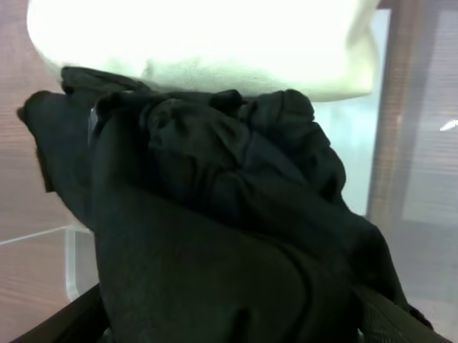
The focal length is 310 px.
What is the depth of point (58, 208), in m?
0.263
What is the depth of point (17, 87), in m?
0.259
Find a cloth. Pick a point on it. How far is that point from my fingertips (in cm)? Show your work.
Where the fingertips would meet: at (237, 283), depth ≈ 9.5 cm
Cloth: at (259, 47), depth ≈ 13.9 cm
Ahead = object depth − fingertip depth = 13.9 − 9.5 = 4.4 cm
Right of the fingertips ≈ 0.9 cm
Down from the fingertips ≈ -9.0 cm
Straight-line distance = √(ahead² + right² + down²) = √(4.4² + 0.9² + (-9.0)²) = 10.1 cm
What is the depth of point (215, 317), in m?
0.067
